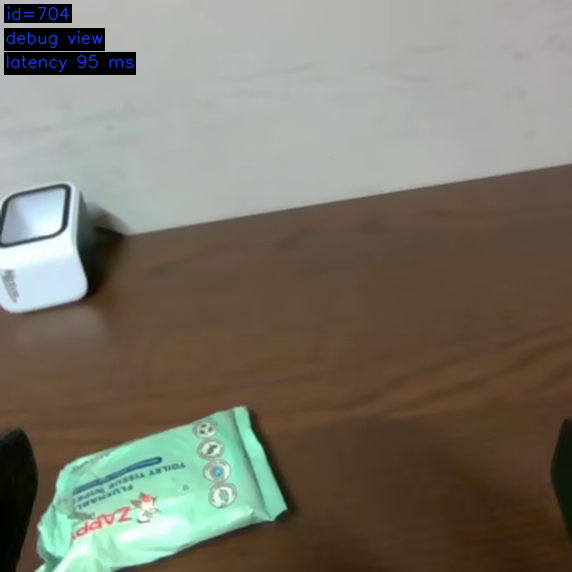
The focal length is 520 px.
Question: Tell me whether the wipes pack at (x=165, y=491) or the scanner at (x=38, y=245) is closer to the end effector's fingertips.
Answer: wipes pack

